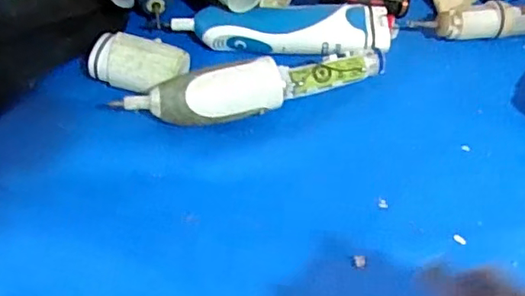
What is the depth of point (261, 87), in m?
0.312
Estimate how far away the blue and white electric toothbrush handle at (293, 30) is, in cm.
36.3
